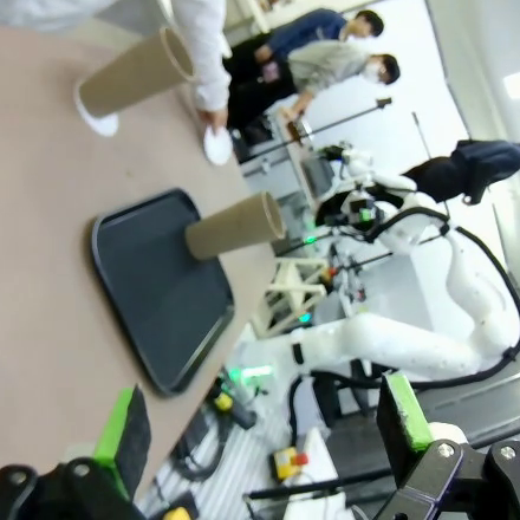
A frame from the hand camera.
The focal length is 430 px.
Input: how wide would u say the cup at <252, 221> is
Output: ~69mm
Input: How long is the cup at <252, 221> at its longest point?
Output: ~170mm
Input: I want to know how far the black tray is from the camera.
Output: ~646mm
